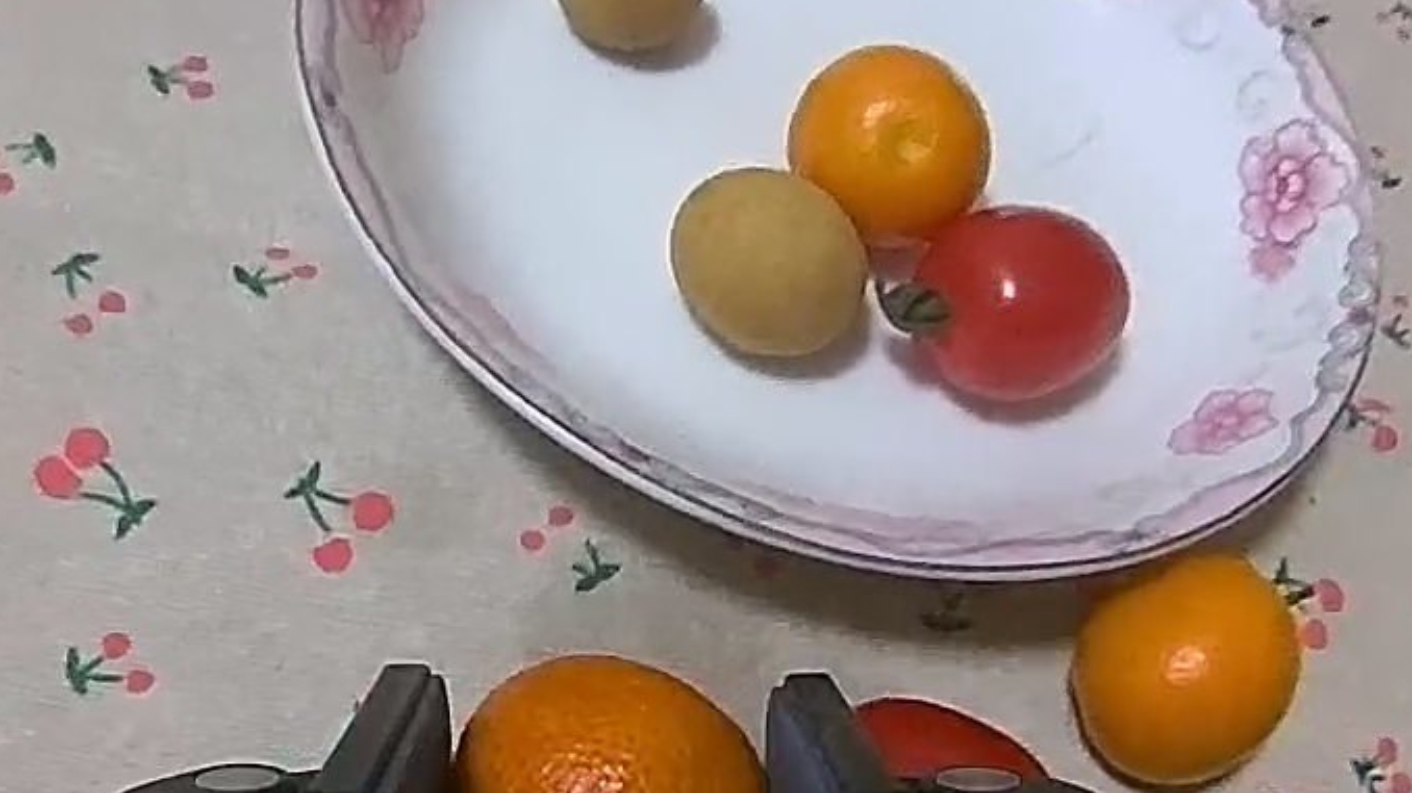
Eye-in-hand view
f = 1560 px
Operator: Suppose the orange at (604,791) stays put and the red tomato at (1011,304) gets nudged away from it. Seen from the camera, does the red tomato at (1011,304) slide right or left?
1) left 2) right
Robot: 2
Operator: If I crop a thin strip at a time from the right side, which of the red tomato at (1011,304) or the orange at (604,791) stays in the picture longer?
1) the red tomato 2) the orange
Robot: 2
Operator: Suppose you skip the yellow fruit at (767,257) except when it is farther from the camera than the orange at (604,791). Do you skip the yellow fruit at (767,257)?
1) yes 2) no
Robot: 2
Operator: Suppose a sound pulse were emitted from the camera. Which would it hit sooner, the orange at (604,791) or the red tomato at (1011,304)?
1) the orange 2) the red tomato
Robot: 1
